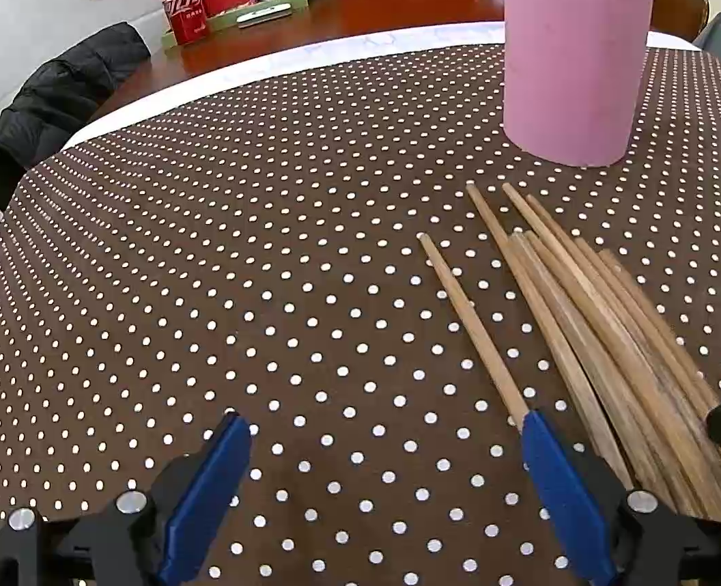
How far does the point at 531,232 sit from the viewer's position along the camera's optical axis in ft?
0.577

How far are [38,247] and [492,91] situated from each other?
0.354 metres

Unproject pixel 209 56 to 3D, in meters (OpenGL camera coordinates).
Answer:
(-0.211, 0.326, -0.491)

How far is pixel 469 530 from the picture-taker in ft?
0.374

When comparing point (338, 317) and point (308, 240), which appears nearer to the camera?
point (338, 317)

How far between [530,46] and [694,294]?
0.145 metres

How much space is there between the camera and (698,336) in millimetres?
137

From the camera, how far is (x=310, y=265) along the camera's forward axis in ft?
0.618

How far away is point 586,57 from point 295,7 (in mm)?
677

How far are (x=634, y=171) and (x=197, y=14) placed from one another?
2.347 ft

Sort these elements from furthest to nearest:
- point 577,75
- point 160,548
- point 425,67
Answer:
point 425,67 → point 577,75 → point 160,548

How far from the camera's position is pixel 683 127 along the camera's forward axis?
232 millimetres

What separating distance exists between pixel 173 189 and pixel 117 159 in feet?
0.374

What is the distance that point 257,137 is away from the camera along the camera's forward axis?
276 mm

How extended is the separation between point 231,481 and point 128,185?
0.837 ft

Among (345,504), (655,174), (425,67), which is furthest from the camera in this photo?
(425,67)

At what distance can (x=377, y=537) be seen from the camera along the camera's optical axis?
0.385 feet

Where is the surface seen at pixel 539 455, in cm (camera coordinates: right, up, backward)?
(4.5, -4.1, -9.5)

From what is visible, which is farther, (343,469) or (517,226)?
(517,226)

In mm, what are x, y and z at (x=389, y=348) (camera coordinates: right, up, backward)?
(11, -21, -160)

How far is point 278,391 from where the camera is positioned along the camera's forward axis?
15.5 centimetres

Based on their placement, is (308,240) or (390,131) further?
(390,131)

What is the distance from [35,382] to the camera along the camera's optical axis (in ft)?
0.553
